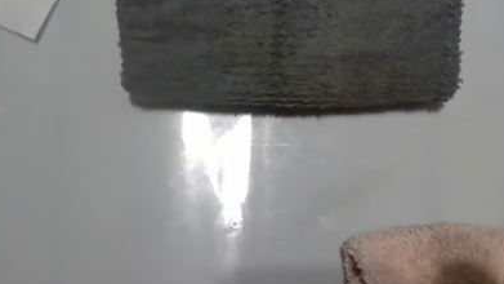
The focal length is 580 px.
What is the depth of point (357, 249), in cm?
32.9
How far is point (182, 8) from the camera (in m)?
0.312
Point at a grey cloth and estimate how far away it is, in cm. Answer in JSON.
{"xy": [273, 31], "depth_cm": 31.1}
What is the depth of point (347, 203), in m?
0.355
